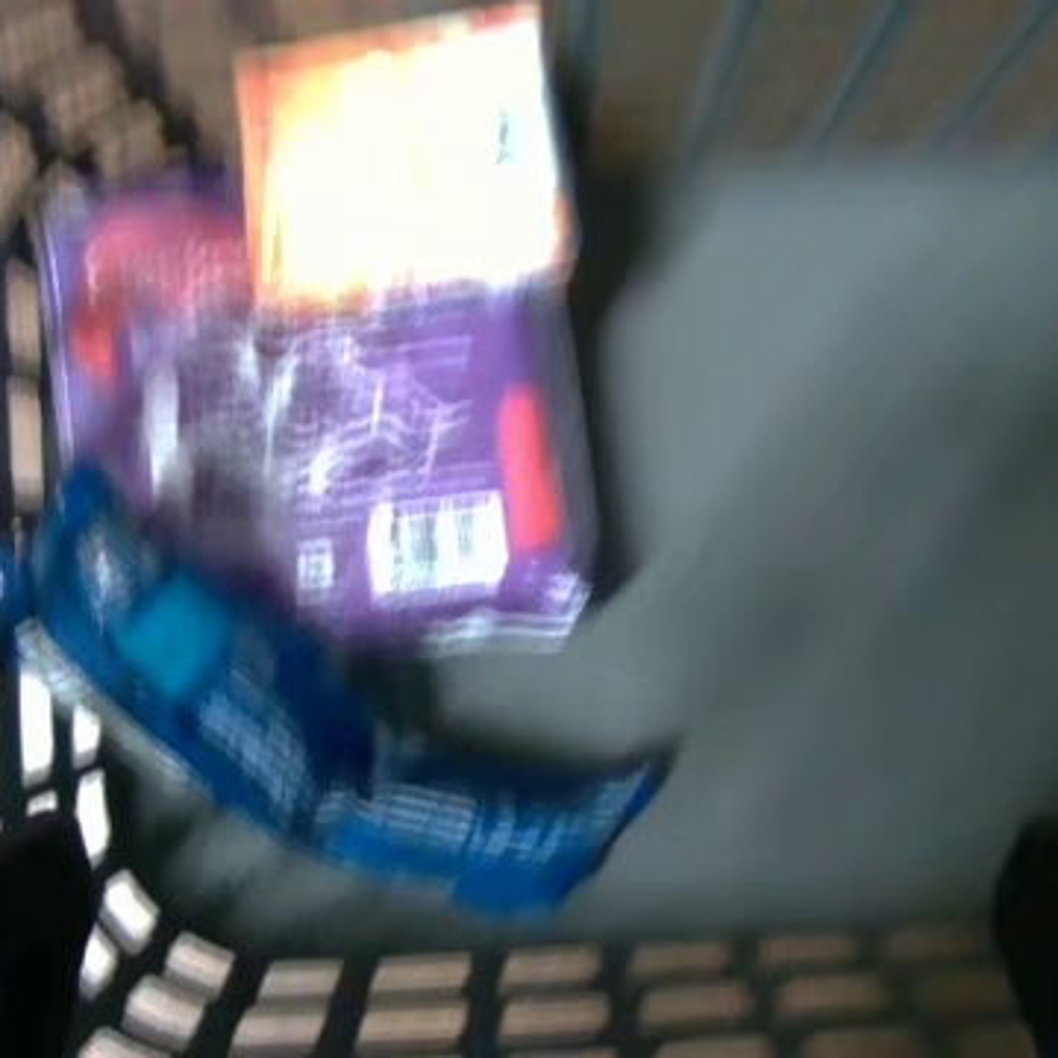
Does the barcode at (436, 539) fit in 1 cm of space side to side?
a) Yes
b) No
b)
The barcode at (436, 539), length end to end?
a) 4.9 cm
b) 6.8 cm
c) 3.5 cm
c)
